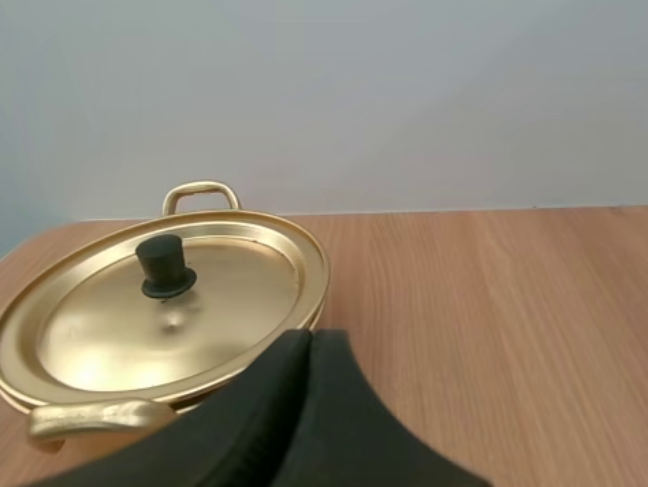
Question: Checking: how far is the lidded pot at x=160, y=322 from my camera right now? Use m. Tell me briefly.
Answer: 0.270 m from the camera.

Question: Checking: how far is the spot at x=100, y=327 from my camera right now? Use m. Tell me briefly.
Answer: 0.273 m from the camera.

Question: Checking: how far is the spot at x=45, y=365 from my camera right now? Use m. Tell me briefly.
Answer: 0.253 m from the camera.

Question: Checking: how far is the spot at x=224, y=36 from my camera right now? Use m. Tell me briefly.
Answer: 0.431 m from the camera.

Question: Checking: how far is the spot at x=249, y=69 from my camera right now? Use m. Tell me briefly.
Answer: 0.443 m from the camera.

